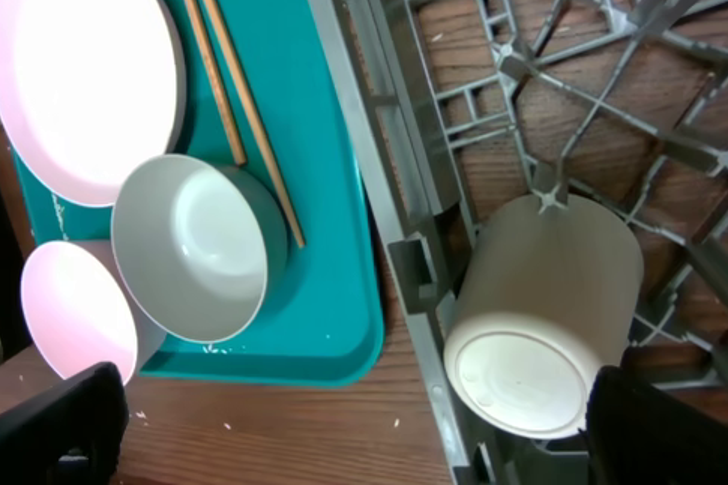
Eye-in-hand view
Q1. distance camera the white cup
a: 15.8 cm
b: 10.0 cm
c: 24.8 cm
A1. a

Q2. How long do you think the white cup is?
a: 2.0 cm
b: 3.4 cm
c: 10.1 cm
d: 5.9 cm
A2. c

